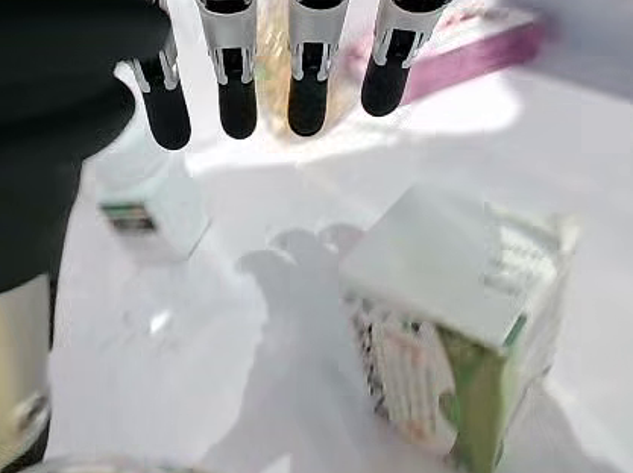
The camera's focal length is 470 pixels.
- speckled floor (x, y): speckled floor not found
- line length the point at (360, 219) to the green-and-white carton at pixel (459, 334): 5.6 in
